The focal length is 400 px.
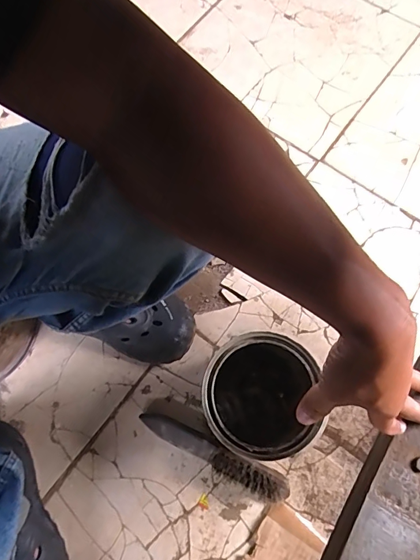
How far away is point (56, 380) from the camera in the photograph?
2.071 feet

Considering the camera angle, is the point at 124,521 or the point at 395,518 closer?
the point at 395,518

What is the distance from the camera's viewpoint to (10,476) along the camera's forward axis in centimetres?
48.8

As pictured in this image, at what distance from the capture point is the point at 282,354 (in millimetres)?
634

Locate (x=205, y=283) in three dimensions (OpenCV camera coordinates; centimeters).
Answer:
(-0.9, 0.6, 69.7)

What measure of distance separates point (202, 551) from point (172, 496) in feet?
0.28

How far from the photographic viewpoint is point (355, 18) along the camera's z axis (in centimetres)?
83.0

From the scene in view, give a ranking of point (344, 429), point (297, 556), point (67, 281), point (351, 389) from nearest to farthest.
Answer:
point (351, 389) < point (67, 281) < point (297, 556) < point (344, 429)

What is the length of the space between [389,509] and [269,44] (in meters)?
0.83

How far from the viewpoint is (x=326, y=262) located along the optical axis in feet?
0.80

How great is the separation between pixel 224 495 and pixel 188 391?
0.16 meters

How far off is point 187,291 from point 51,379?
0.26 meters

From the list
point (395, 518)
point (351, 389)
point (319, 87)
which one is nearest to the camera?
point (351, 389)

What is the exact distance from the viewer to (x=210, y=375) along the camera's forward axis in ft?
1.65

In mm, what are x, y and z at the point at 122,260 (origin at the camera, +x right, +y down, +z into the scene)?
(-65, -14, 293)

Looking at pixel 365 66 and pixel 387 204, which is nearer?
pixel 387 204

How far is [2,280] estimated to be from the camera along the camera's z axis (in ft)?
1.10

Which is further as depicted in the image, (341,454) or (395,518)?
(341,454)

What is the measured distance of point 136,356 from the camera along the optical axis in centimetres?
61.4

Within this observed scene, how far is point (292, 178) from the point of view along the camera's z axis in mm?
237

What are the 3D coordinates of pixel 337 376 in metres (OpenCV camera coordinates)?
(0.094, 0.071, 0.292)

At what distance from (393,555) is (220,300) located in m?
0.42

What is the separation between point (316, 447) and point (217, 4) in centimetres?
88.5
